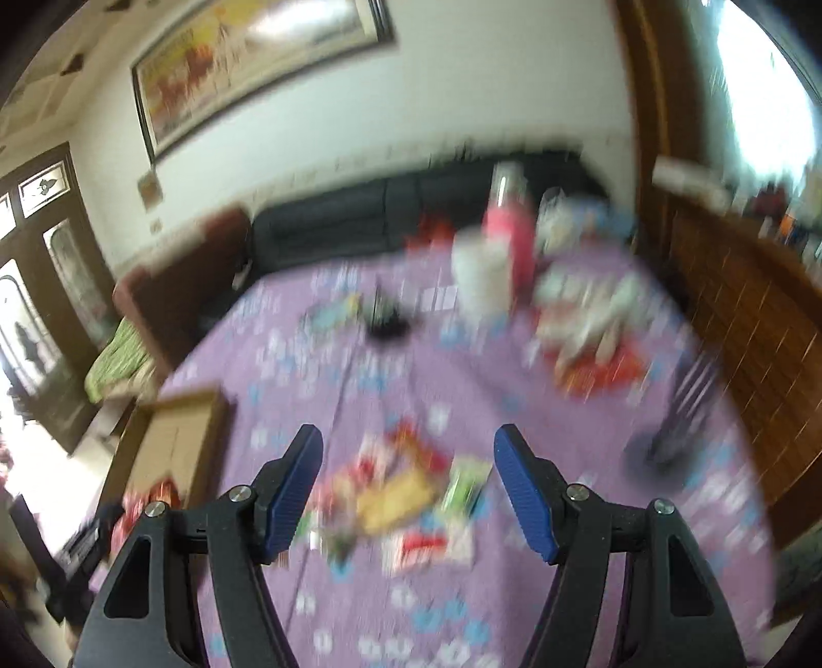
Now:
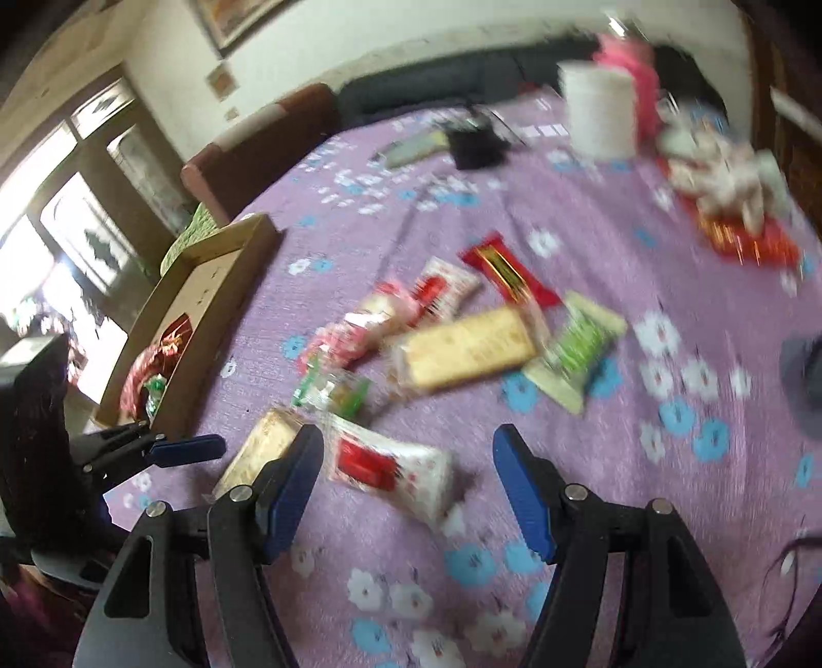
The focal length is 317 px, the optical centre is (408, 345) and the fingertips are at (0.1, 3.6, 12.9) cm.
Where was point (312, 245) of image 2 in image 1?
[265, 420]
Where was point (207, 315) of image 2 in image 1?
[196, 479]
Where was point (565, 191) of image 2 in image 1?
[454, 372]
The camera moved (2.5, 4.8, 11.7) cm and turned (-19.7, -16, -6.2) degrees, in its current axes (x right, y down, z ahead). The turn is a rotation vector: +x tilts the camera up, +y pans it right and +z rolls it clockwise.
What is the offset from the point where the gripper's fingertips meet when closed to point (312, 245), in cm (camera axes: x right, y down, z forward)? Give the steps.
Same point in image 1: (265, 420)
Lens distortion: too large to triangulate
Depth ≈ 31.5 cm
Right of the camera ≈ -10.2 cm
Down from the camera ≈ -10.6 cm
Offset = (right, down, depth) - fingertips = (-10.2, -10.6, 31.5) - (0.1, 3.6, 12.9) = (-10.3, -14.2, 18.6) cm
Between the fingers? no
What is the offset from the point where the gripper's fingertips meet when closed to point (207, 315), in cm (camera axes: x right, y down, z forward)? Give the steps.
Same point in image 1: (196, 479)
Lens distortion: too large to triangulate
Depth ≈ 25.5 cm
Right of the camera ≈ -18.9 cm
Down from the camera ≈ -2.8 cm
Offset = (right, down, depth) - fingertips = (-18.9, -2.8, 25.5) - (0.1, 3.6, 12.9) = (-19.0, -6.4, 12.6) cm
Between the fingers? no
